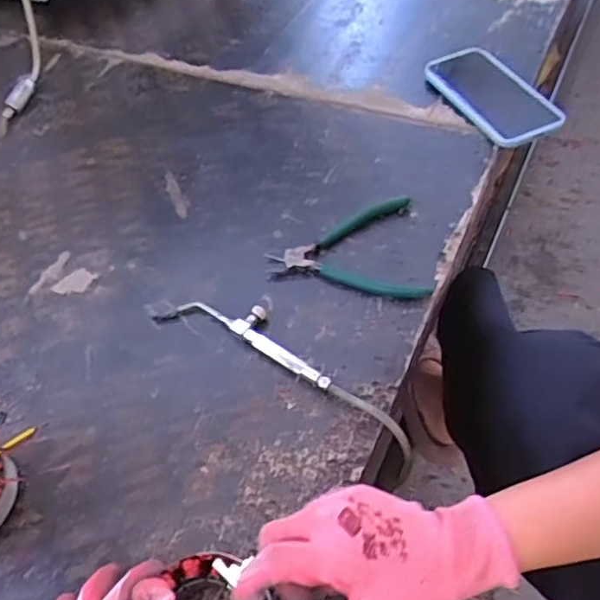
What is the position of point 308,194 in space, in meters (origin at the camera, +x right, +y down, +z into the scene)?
(0.009, -0.109, 0.633)

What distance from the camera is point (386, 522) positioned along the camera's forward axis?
0.338 m

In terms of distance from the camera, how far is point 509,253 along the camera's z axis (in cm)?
123.7

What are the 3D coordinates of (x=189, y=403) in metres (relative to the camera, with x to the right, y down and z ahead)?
(-0.090, 0.085, 0.489)

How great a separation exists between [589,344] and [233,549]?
30.7 cm

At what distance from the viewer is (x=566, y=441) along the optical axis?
0.425 meters

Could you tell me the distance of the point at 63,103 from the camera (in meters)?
0.769

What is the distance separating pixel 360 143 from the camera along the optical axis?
26.28 inches

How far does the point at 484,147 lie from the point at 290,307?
0.904 feet

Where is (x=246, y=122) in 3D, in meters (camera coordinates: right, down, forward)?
(-0.061, -0.202, 0.709)

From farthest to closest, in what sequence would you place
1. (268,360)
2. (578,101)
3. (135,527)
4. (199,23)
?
(578,101) > (199,23) > (268,360) > (135,527)

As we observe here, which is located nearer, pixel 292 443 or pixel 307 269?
pixel 292 443

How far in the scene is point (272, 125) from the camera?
2.313ft

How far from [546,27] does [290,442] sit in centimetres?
62.1

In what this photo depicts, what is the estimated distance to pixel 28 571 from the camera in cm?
41.6

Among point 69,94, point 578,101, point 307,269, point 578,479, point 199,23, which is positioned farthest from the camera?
point 578,101

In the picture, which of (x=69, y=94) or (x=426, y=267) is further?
(x=69, y=94)

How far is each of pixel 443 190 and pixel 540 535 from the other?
36.2cm

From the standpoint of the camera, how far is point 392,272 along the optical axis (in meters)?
0.550

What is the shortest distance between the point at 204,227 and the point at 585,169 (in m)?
1.070

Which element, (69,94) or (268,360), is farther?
(69,94)

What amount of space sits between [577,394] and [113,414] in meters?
0.359

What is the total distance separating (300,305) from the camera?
1.773ft
